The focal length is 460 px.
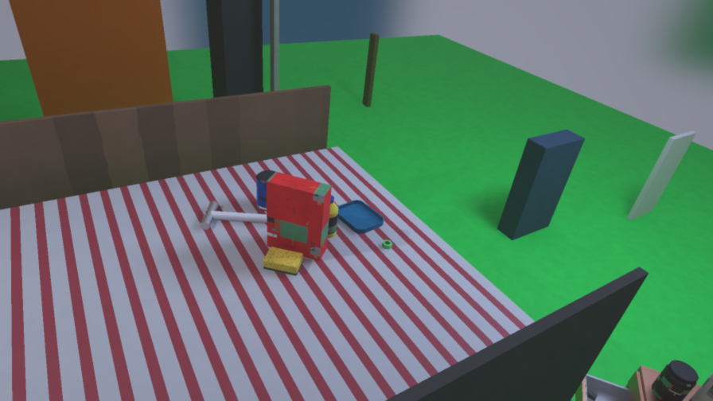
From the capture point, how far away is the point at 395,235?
4.550ft

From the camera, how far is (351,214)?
1.45 m

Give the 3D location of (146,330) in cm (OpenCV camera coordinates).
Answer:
(-46.4, 28.8, 100.9)

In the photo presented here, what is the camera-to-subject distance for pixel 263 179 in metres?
1.37

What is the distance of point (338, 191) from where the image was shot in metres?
1.56

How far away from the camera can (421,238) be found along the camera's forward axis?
1.39 metres

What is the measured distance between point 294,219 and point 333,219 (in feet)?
0.47

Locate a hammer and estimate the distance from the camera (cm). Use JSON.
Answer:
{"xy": [228, 216], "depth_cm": 134.8}

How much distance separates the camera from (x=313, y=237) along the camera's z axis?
3.988 feet

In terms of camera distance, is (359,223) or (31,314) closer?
(31,314)

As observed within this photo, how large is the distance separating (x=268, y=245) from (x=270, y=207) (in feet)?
0.43

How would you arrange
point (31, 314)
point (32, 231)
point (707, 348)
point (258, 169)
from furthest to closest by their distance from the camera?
point (707, 348), point (258, 169), point (32, 231), point (31, 314)

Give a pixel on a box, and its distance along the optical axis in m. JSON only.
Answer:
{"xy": [298, 215], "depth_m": 1.191}

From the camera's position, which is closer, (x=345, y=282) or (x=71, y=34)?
(x=345, y=282)

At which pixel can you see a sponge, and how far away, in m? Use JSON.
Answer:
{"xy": [283, 261], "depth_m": 1.195}

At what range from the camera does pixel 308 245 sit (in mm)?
1235

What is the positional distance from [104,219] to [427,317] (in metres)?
0.95

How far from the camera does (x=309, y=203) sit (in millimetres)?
1159

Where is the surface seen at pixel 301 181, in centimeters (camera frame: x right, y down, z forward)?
(-14.1, -5.1, 118.2)

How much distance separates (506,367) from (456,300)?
45.0 cm

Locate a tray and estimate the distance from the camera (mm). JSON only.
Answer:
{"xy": [360, 216], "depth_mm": 1442}
